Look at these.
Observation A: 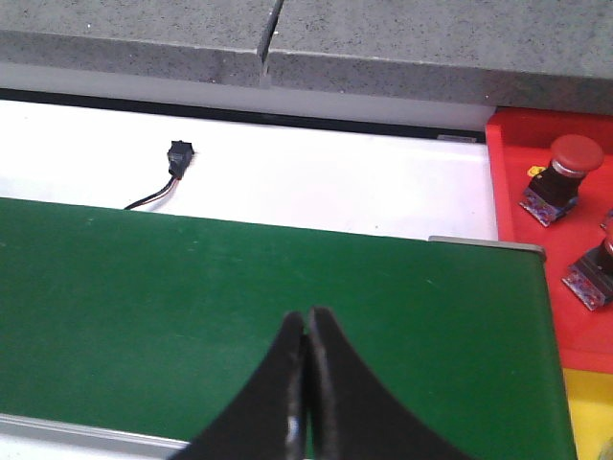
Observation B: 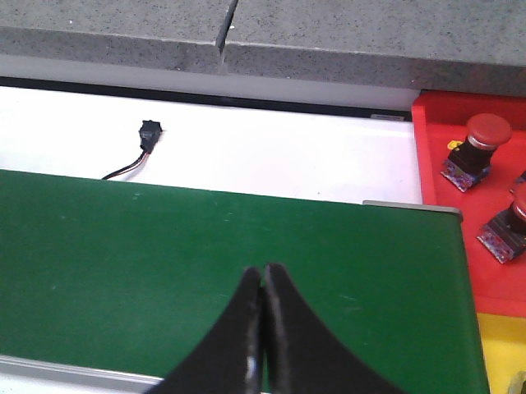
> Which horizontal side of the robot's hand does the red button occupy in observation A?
right
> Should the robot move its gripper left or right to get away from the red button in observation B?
left
